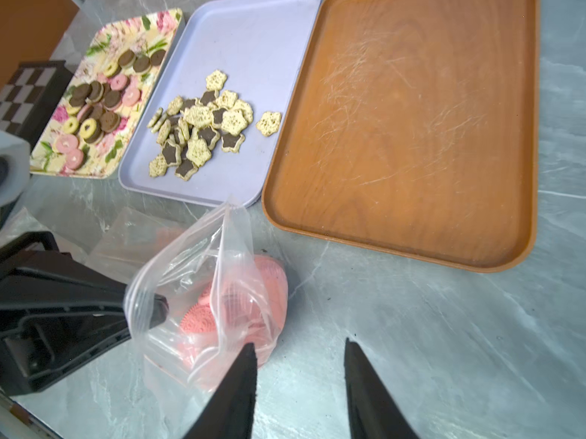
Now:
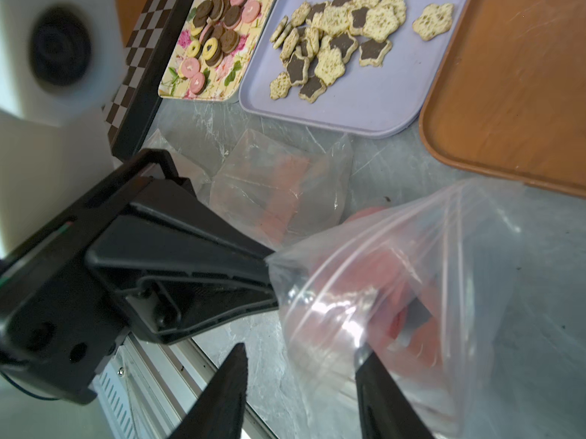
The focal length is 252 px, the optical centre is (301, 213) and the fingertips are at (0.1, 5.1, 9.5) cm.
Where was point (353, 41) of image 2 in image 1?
[215, 133]
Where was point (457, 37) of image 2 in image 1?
[282, 136]
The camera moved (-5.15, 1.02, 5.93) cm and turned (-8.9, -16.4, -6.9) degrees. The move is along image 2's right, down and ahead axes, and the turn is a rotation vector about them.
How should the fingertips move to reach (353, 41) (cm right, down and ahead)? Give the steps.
Match in image 1: (215, 133)
Lens distortion: small
Corrected for the turn = (215, 133) rotated by (8.9, 16.4, 6.9) degrees = (300, 87)
Parallax in x = 300 - 353 = -53 px
Pixels from centre = 300 - 301 = -1 px
Depth = (focal length * move right - pixels from centre * move ahead) / parallax = (252 * (-5.15) - (-1) * 5.93) / (-53) = (-1297.8 - (-5.93)) / (-53) = -1291.87 / (-53) = 24.4 cm
Right of the camera: about 5.1 cm
Down from the camera: about -15.6 cm
From the fingertips = (right, down, depth) - fingertips = (5.1, -15.6, 24.4) - (0.1, 5.1, 9.5) = (5.0, -20.7, 14.9) cm
Would closing now pinch that exact spot? no
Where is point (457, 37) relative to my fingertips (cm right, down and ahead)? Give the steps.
Match in image 1: (282, 136)
Lens distortion: small
Corrected for the turn = (282, 136) rotated by (8.9, 16.4, 6.9) degrees = (369, 90)
Parallax in x = 369 - 457 = -88 px
Pixels from centre = 369 - 301 = 68 px
Depth = (focal length * move right - pixels from centre * move ahead) / parallax = (252 * (-5.15) - 68 * 5.93) / (-88) = (-1297.8 - 403.24) / (-88) = -1701.04 / (-88) = 19.3 cm
Right of the camera: about 12.0 cm
Down from the camera: about -12.6 cm
From the fingertips = (right, down, depth) - fingertips = (12.0, -12.6, 19.3) - (0.1, 5.1, 9.5) = (11.9, -17.7, 9.8) cm
Would closing now pinch that exact spot? no
